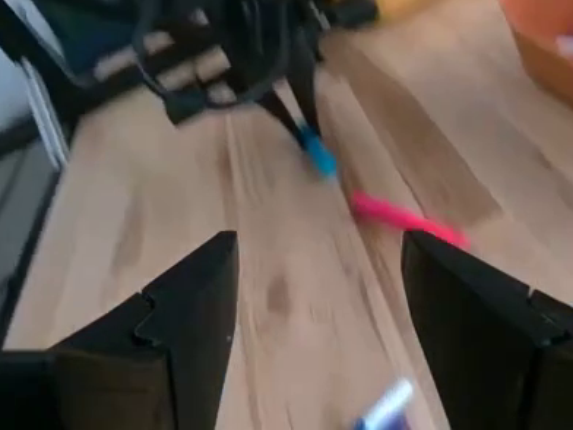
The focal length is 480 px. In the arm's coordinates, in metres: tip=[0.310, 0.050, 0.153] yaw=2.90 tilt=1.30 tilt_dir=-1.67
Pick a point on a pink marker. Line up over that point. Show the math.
Pink marker: at (370, 208)
Spot straight below the gripper: below the picture
Offset right in the picture ~ -0.019 m
Offset up in the picture ~ 0.168 m
Picture right, in the arm's axes = (cos(yaw), sin(yaw)) = (cos(2.90), sin(2.90)) = (-0.971, 0.239)
Picture up, in the arm's axes = (-sin(yaw), cos(yaw)) = (-0.239, -0.971)
Move = offset right * picture right + offset up * picture up = -0.019 * (-0.971, 0.239) + 0.168 * (-0.239, -0.971) = (-0.022, -0.168) m
Target = tip + move = (0.310, 0.050) + (-0.022, -0.168) = (0.288, -0.118) m
Distance to move = sqrt((-0.022)**2 + (-0.168)**2) = 0.169 m
Lined up before moving (within 0.02 m)? 0.169 >= 0.02, so no
